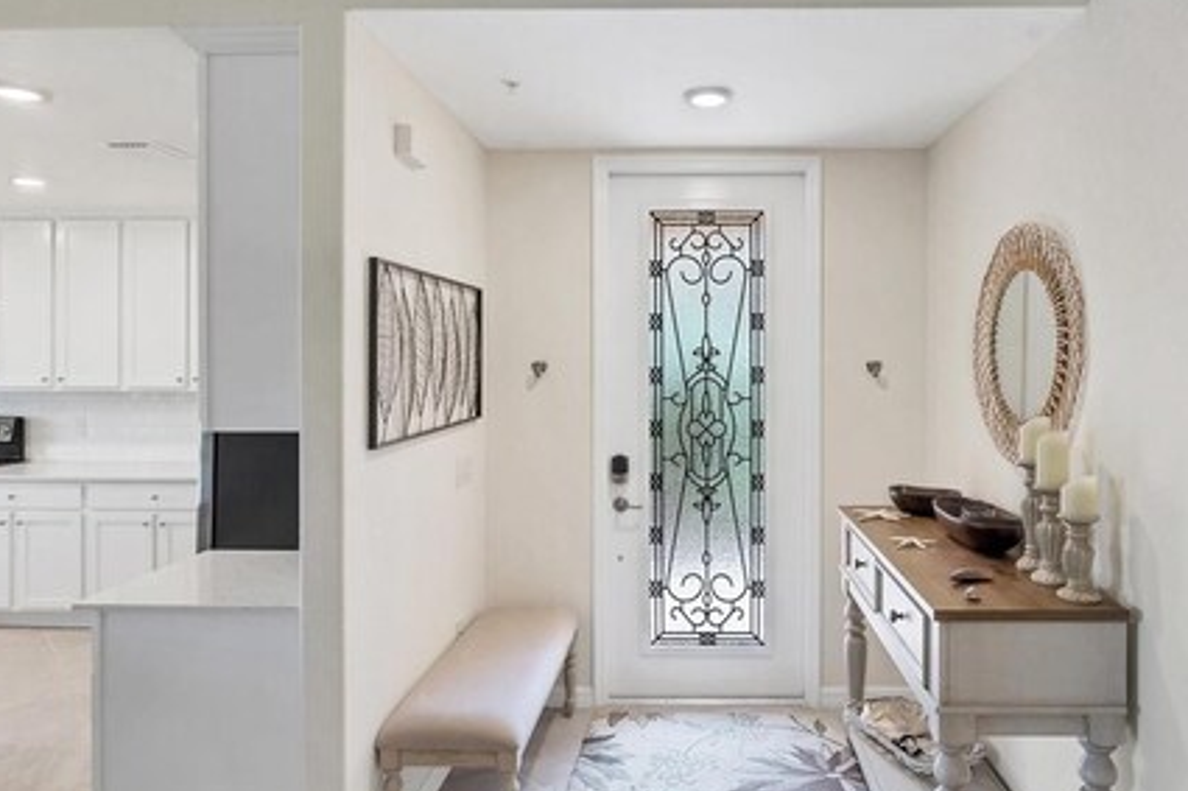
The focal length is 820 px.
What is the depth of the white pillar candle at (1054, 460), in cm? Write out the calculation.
Edge pixels: (1054, 429), (1050, 491)
True size ≈ 15.4 cm
Apparent size = √((1054 − 1050)² + (491 − 429)²) = 62 px
Depth = focal length × true size / apparent size = 820 × 15.4 / 62 = 203.7 cm
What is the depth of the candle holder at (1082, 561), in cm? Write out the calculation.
Edge pixels: (1080, 520), (1080, 603)
True size ≈ 19.7 cm
Apparent size = 603 − 520 = 83 px
Depth = focal length × true size / apparent size = 820 × 19.7 / 83 = 194.6 cm
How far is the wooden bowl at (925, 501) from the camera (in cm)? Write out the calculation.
Edge pixels: (889, 487), (959, 494)
True size ≈ 25.4 cm
Apparent size = √((959 − 889)² + (494 − 487)²) = 70 px
Depth = focal length × true size / apparent size = 820 × 25.4 / 70 = 297.5 cm
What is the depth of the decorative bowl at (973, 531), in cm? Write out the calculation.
Edge pixels: (933, 504), (1021, 543)
True size ≈ 27.4 cm
Apparent size = √((1021 − 933)² + (543 − 504)²) = 96 px
Depth = focal length × true size / apparent size = 820 × 27.4 / 96 = 234.0 cm
